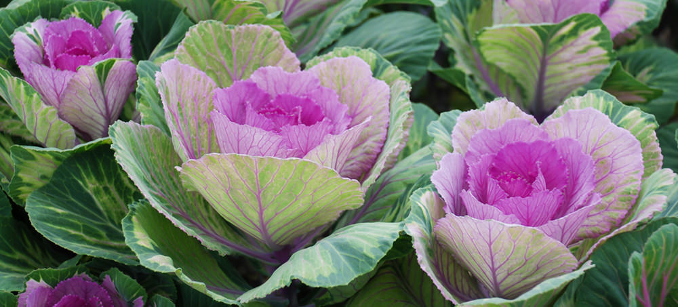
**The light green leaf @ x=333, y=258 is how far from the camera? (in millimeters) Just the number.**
724

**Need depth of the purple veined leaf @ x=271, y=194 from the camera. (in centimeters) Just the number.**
73.8

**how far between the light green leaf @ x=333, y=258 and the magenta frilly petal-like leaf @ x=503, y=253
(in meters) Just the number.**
0.132

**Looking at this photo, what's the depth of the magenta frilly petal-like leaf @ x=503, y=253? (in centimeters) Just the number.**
69.7

